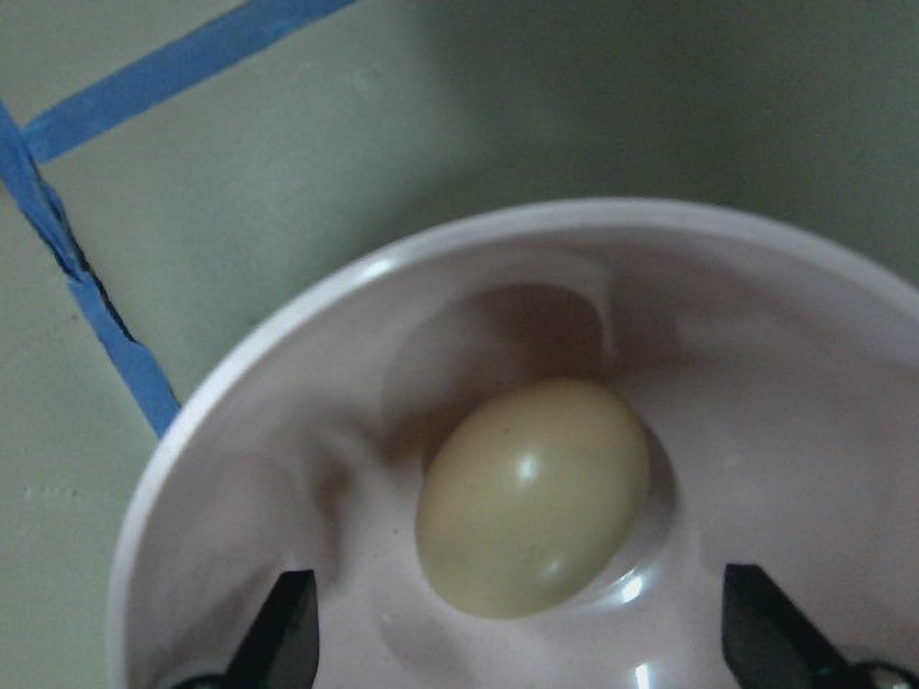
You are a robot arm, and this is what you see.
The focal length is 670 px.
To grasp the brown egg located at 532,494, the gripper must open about 5.6 centimetres.
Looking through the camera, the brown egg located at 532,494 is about 13.1 centimetres away.
